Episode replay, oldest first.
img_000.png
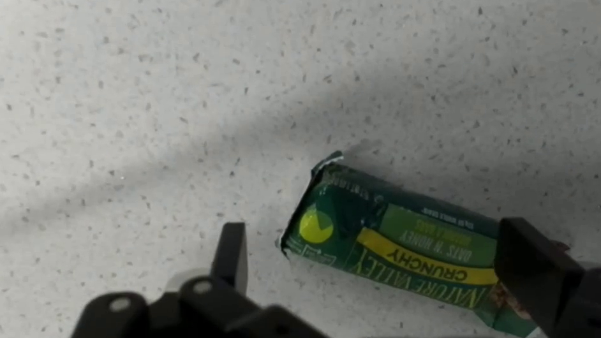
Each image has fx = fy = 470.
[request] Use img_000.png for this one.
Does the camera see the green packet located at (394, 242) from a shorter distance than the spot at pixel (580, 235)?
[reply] Yes.
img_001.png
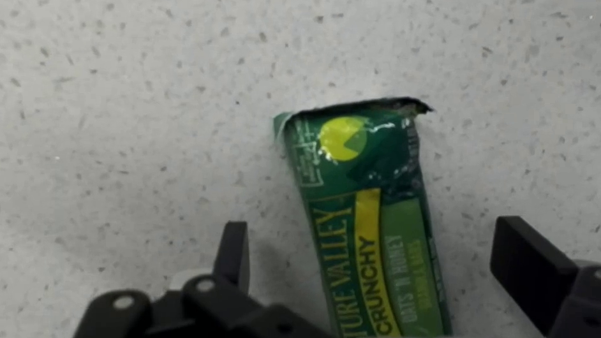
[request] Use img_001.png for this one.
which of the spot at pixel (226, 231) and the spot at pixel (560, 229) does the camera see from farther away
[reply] spot at pixel (560, 229)
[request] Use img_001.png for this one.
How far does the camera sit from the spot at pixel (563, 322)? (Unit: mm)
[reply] 90
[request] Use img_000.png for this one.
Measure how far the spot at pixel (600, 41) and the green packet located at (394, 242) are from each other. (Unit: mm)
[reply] 117
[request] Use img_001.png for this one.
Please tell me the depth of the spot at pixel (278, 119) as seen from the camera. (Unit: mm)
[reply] 156
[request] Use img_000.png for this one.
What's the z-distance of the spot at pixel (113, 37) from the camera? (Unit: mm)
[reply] 182
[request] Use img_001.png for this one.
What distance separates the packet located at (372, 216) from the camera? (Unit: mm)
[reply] 148
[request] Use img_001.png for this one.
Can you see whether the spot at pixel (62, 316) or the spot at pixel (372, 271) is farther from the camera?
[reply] spot at pixel (62, 316)
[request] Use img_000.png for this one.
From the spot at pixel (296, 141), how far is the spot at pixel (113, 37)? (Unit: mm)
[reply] 84
